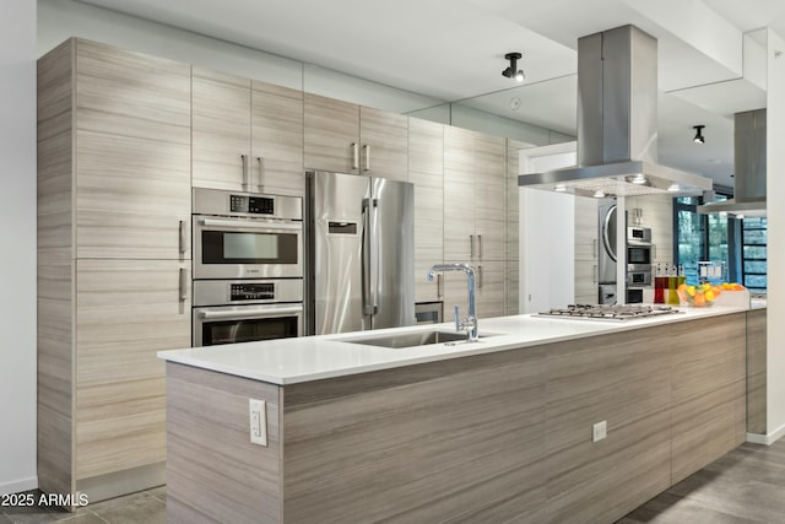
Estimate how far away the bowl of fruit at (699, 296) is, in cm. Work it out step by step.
Endpoints: (677, 292), (721, 291)
Real size ≈ 29.6 cm
Size in the image = √((721 − 677)² + (292 − 291)²) = 44 px
Focal length ≈ 650 px
Distance = focal length × real size ÷ size in the image = 650 × 29.6 ÷ 44 = 437.3 cm
